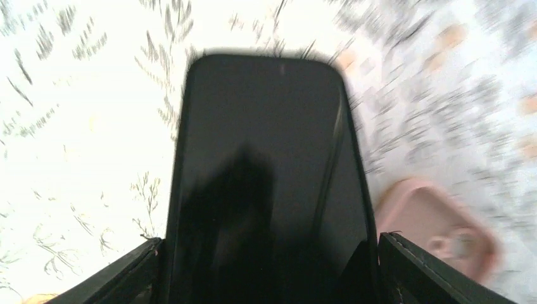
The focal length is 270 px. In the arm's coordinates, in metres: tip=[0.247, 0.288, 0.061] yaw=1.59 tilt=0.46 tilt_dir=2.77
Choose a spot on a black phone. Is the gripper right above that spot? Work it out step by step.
Black phone: pixel (266, 171)
Going straight down, the gripper lands at: (261, 222)
Error right in the picture ≈ 0.003 m
Error up in the picture ≈ 0.024 m
Picture right, in the arm's axes = (cos(yaw), sin(yaw)) = (cos(1.59), sin(1.59)) = (-0.019, 1.000)
Picture up, in the arm's axes = (-sin(yaw), cos(yaw)) = (-1.000, -0.019)
Move = error right × picture right + error up × picture up = 0.003 × (-0.019, 1.000) + 0.024 × (-1.000, -0.019) = (-0.024, 0.003) m
Goal = tip + move = (0.247, 0.288) + (-0.024, 0.003) = (0.223, 0.291) m
Distance to move = √((-0.024)² + 0.003²) = 0.024 m
Lined up (within 0.02 m)? 0.024 ≥ 0.02, so no
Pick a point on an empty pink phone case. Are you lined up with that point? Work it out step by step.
Empty pink phone case: pixel (437, 225)
Going straight down, the gripper lands at: (261, 222)
Error right in the picture ≈ 0.107 m
Error up in the picture ≈ -0.011 m
Picture right, in the arm's axes = (cos(yaw), sin(yaw)) = (cos(1.59), sin(1.59)) = (-0.019, 1.000)
Picture up, in the arm's axes = (-sin(yaw), cos(yaw)) = (-1.000, -0.019)
Move = error right × picture right + error up × picture up = 0.107 × (-0.019, 1.000) + (-0.011) × (-1.000, -0.019) = (0.009, 0.107) m
Goal = tip + move = (0.247, 0.288) + (0.009, 0.107) = (0.256, 0.395) m
Distance to move = √(0.009² + 0.107²) = 0.107 m
Lined up (within 0.02 m)? 0.107 ≥ 0.02, so no
